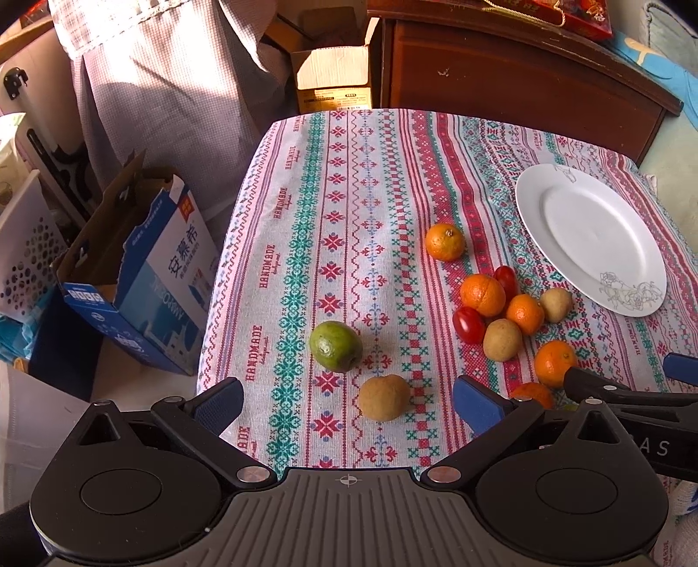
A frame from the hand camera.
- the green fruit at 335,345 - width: 0.03 m
